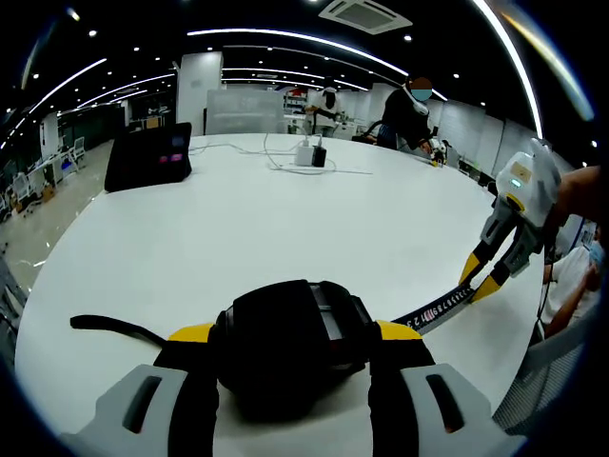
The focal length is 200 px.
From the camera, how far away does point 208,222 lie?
10.55 inches

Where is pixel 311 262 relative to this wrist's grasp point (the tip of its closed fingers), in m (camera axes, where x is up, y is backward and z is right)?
(0.023, -0.114, 0.010)

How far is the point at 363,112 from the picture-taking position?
5.553 meters

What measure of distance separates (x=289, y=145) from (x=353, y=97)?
21.829 ft

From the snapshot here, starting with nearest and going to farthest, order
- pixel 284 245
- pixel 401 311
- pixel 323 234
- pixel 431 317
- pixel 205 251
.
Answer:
pixel 431 317, pixel 401 311, pixel 205 251, pixel 284 245, pixel 323 234

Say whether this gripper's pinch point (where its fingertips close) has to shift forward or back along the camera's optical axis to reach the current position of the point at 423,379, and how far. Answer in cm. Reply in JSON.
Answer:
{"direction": "back", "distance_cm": 6.9}

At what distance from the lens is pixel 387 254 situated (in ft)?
0.840

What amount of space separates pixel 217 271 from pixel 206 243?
0.052 m

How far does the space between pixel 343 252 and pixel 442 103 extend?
7.139 meters

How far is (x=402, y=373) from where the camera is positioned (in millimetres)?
54

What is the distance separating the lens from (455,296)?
0.574 ft

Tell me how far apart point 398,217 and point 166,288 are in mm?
385

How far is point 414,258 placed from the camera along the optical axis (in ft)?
0.840

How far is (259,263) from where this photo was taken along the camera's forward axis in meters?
0.218

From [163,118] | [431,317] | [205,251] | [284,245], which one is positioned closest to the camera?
[431,317]

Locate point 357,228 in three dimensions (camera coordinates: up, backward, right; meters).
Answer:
(0.004, -0.299, 0.088)

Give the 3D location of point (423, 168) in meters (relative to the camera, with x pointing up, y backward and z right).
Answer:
(0.350, -0.918, 0.685)

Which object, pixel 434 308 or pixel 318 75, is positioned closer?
pixel 434 308

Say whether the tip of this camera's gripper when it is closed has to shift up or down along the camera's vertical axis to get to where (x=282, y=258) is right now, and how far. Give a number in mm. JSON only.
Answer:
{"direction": "up", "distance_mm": 28}

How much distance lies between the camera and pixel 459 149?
13.310 feet

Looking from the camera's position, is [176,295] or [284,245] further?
[284,245]

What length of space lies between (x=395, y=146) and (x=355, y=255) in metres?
1.428

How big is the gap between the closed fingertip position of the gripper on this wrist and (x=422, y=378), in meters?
0.080

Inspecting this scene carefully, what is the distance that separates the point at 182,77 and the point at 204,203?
18.047 ft

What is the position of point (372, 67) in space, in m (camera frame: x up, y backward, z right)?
(4.673, -4.014, 2.072)

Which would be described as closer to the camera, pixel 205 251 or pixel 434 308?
pixel 434 308

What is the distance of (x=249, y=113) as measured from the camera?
3.258ft
